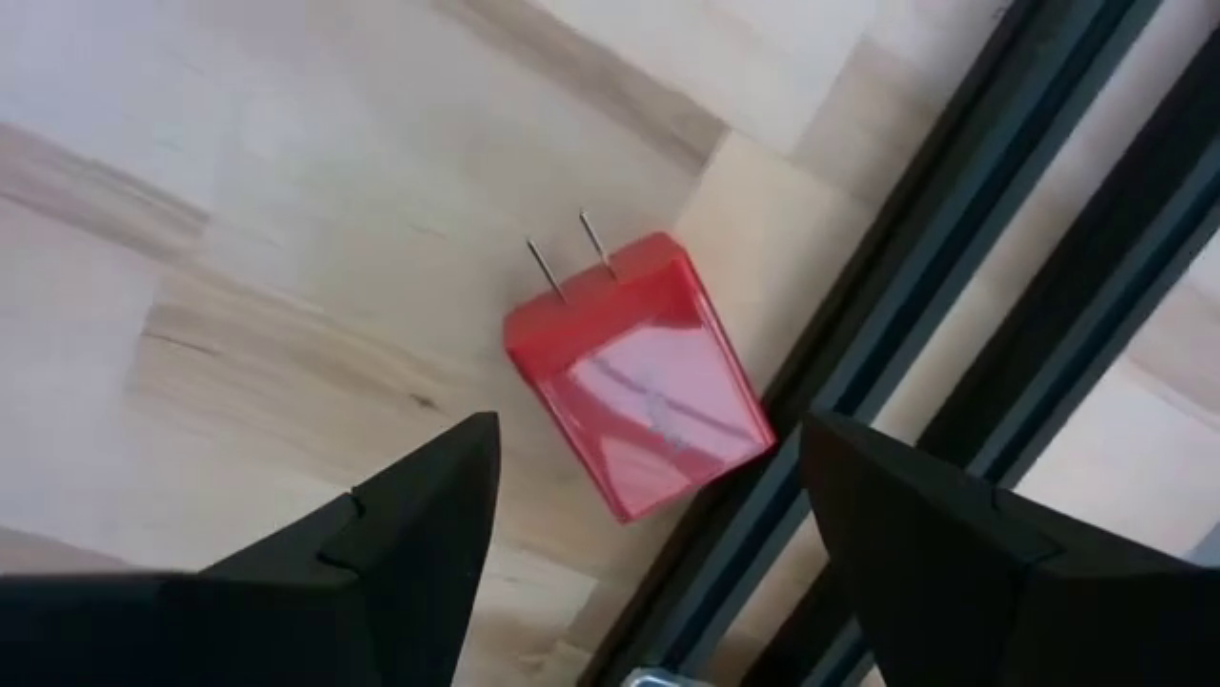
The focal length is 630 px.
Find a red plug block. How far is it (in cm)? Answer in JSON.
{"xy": [616, 344], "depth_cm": 14.2}
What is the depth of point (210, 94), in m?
0.137
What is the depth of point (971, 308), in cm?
17.4
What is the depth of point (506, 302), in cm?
16.2
